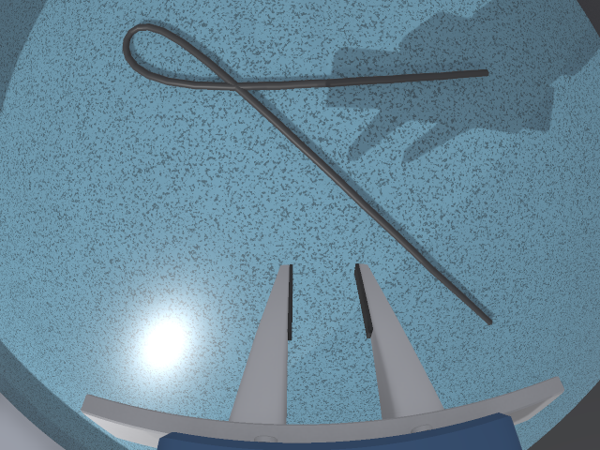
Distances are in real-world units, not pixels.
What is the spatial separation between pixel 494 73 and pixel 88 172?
0.25m

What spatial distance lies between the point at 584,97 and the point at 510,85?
0.08 m

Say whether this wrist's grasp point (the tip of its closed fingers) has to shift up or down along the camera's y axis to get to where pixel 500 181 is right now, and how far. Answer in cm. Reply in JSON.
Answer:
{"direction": "up", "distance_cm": 4.4}

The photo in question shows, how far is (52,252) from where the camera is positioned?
16.3 centimetres

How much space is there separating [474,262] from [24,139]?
0.32 metres

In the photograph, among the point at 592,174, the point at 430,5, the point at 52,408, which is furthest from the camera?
the point at 52,408

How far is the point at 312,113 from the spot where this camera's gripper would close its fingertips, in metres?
0.08

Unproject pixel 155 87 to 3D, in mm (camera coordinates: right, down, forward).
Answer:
(-79, -75, 139)

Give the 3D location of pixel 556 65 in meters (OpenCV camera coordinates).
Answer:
(0.178, -0.111, 0.133)

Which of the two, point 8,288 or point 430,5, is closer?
point 430,5

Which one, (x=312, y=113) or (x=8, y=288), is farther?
(x=8, y=288)

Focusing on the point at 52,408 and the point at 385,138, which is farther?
the point at 52,408

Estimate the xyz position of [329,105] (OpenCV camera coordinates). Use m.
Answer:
(0.015, -0.061, 0.144)

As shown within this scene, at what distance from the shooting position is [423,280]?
0.17 meters

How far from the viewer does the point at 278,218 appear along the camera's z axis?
0.523ft

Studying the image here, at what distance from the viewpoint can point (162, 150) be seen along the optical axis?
14.8 centimetres

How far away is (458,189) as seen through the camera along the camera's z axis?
15.6 centimetres

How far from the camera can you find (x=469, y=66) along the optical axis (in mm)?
137

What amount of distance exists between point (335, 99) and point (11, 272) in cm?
28.1

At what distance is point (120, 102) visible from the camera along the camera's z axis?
14.0cm

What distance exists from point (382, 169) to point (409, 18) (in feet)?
0.29

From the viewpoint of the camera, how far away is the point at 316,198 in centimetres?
15.7

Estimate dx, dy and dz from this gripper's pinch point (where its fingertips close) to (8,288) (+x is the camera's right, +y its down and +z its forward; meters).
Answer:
(-0.265, 0.038, 0.055)

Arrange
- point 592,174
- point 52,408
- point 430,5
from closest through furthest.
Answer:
point 430,5
point 592,174
point 52,408

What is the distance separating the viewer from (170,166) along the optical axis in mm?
151

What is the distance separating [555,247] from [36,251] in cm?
38.8

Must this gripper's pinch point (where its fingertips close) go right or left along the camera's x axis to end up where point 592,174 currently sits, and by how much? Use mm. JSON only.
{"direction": "right", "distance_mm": 218}
